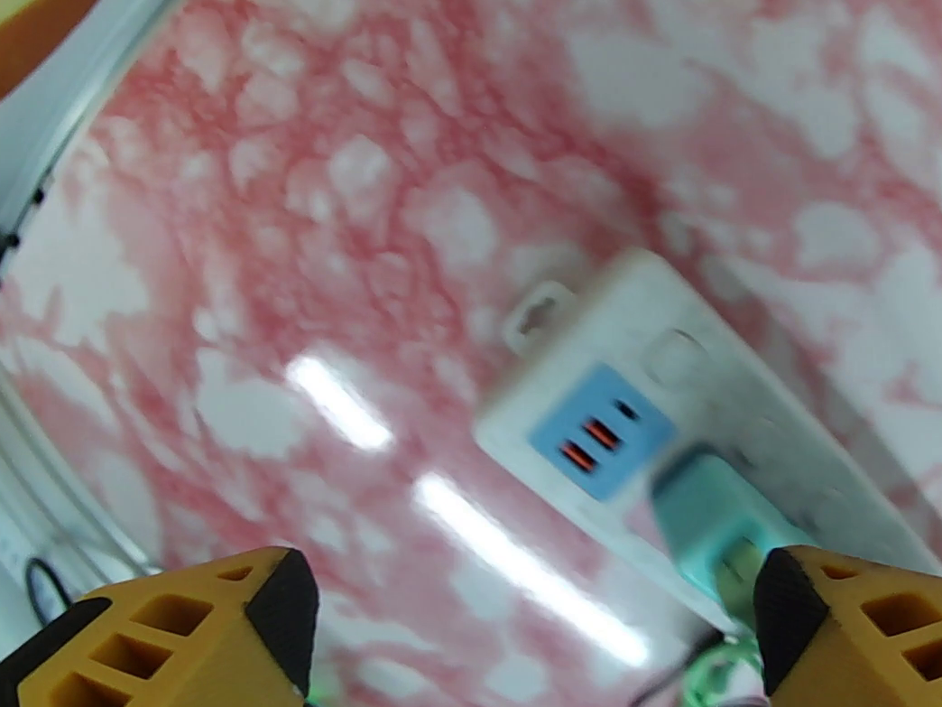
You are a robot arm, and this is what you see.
- From the white power strip seen at (640,344), is the teal plug seen at (719,527) down or up in the frame? Format: JSON
- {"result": "down"}
- would sliding the teal plug seen at (719,527) to the right take it further from the gripper? Format: JSON
- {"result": true}
- Which way, right or left, should the white power strip seen at (640,344) be shifted to be centred horizontally in the image? Format: JSON
- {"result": "left"}
